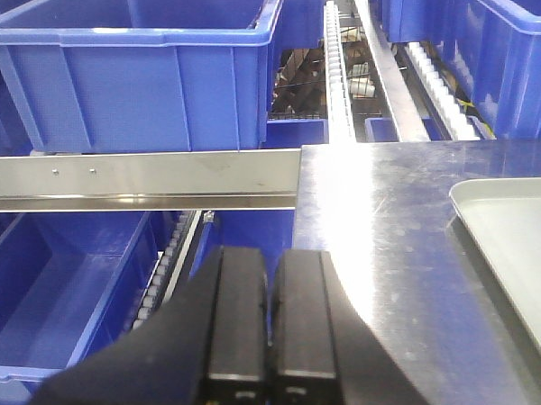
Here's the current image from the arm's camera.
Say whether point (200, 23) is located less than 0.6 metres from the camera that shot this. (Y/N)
N
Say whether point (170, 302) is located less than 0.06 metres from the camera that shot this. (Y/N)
N
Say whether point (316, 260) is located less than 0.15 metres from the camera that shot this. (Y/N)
Y
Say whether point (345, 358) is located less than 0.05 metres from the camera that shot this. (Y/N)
N
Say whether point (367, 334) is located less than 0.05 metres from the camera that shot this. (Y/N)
N
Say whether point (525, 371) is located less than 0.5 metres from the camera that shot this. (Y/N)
Y
